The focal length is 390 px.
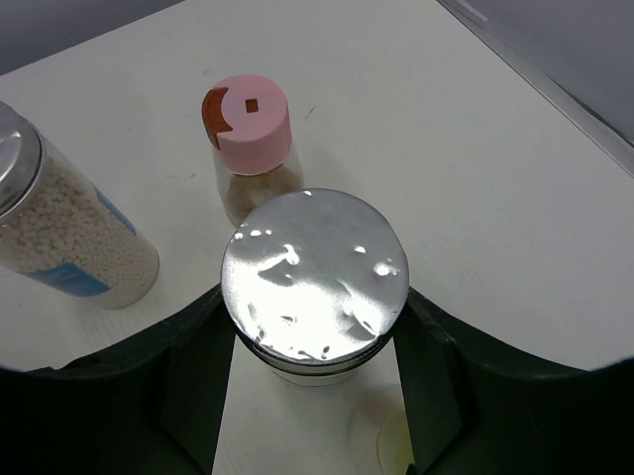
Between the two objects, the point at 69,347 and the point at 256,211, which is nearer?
the point at 256,211

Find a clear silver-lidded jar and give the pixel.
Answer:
[315,272]

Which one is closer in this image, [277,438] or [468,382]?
[468,382]

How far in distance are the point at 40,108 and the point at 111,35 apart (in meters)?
0.099

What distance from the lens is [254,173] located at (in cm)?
22.6

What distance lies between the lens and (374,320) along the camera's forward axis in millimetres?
107

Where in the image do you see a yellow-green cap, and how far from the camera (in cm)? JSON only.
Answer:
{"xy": [396, 445], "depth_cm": 15.0}

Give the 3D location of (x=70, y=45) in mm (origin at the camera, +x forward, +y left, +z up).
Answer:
(386, 243, 191)

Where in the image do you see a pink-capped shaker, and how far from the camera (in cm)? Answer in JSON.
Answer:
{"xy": [253, 139], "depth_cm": 19.9}

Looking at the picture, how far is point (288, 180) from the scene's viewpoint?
258 millimetres

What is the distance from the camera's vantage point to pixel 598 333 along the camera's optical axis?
0.268 m

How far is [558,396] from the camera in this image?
0.045 meters

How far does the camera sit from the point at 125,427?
65 mm

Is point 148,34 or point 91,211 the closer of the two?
point 91,211

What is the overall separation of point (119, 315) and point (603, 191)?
15.04 inches

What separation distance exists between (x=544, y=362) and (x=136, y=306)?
0.851ft

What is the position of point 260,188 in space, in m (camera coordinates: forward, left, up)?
(0.243, 0.033, 0.029)

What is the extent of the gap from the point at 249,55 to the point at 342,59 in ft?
0.285

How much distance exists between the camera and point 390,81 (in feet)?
1.158

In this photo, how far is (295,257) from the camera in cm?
11.5
